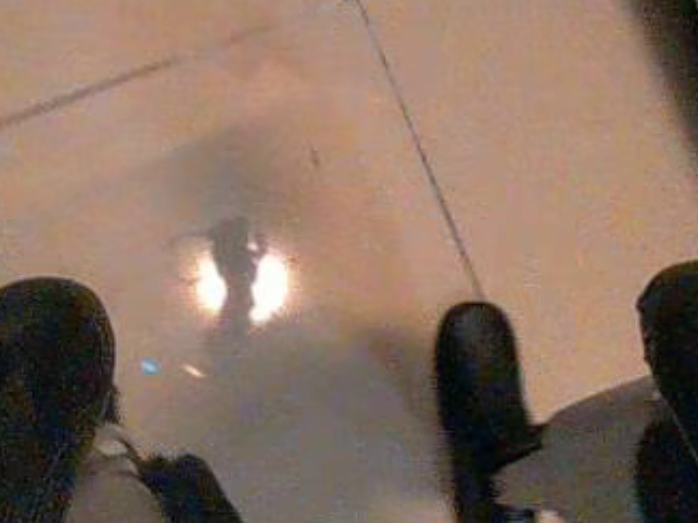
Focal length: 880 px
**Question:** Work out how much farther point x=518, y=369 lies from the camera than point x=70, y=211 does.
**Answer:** approximately 104 mm

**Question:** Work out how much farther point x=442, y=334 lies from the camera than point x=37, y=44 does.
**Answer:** approximately 98 mm

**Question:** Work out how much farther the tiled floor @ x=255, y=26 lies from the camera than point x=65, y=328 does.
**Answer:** approximately 553 mm

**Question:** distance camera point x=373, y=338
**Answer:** approximately 677 mm

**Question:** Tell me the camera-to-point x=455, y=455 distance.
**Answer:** approximately 692 mm

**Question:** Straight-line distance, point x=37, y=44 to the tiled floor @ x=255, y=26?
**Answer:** approximately 157 mm

